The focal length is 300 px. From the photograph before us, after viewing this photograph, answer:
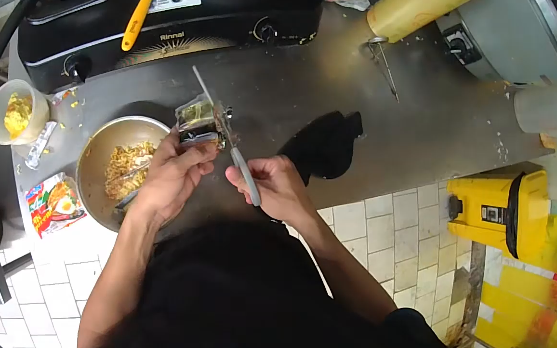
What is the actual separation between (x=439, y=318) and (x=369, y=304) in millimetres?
1838

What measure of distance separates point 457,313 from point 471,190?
3.064 feet

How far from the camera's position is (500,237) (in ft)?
4.21

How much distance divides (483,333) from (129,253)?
257.6 cm

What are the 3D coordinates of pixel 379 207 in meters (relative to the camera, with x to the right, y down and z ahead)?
(0.547, 0.169, 1.525)

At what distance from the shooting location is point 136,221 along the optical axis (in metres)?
0.34

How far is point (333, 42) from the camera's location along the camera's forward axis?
2.053 feet

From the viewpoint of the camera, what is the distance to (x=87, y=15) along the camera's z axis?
399 mm

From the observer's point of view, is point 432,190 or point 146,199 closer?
point 146,199

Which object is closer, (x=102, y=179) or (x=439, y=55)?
(x=102, y=179)

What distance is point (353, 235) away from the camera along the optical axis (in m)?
1.47

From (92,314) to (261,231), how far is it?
0.931 feet

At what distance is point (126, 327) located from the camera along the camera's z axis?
0.977ft

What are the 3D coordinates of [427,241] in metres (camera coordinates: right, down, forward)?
(0.919, 0.377, 1.612)

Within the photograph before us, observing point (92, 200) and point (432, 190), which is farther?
point (432, 190)

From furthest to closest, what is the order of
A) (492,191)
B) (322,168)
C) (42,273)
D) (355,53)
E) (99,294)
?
1. (492,191)
2. (42,273)
3. (355,53)
4. (322,168)
5. (99,294)

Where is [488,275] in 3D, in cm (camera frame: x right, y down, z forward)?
(161.4, 68.5, 171.9)

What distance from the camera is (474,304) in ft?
5.67

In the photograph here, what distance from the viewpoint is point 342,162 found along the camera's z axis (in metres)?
0.60

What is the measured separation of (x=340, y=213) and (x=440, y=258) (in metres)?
0.82

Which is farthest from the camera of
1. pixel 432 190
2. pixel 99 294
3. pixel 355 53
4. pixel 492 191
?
pixel 432 190

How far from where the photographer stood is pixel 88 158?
1.407 ft

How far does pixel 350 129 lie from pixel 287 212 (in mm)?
302
